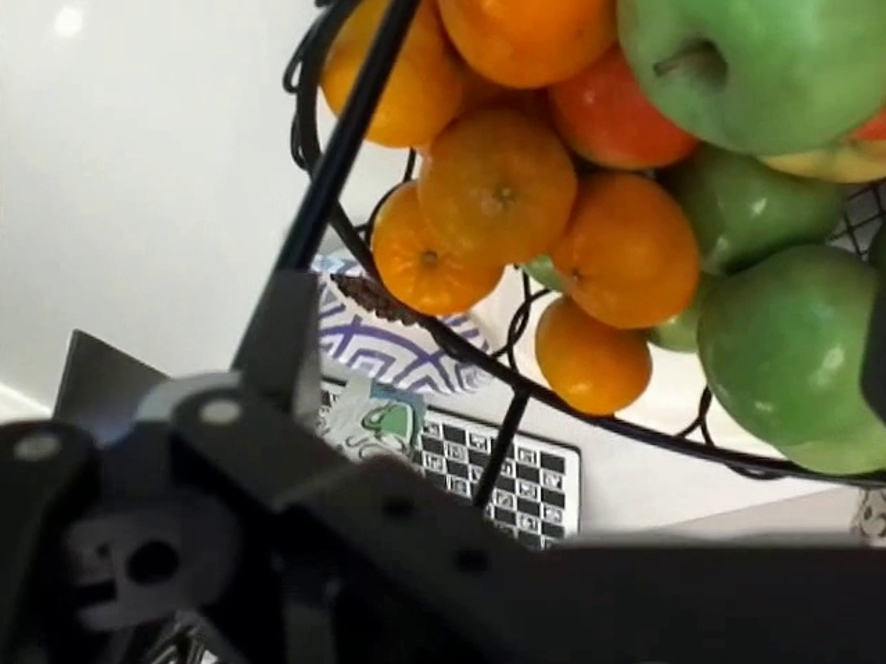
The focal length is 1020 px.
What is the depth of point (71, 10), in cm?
54.4
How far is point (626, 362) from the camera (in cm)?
41.4
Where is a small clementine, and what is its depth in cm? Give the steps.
Location: (592, 358)
Opposite edges: (535, 337), (646, 389)
Span in pixels = sqrt((646 - 535)^2 + (389 - 337)^2) = 123 px
True span ≈ 5.0 cm
Depth = focal length * true span / span in pixels = 1020 * 5.0 / 123 = 41.5 cm
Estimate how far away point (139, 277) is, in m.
0.844
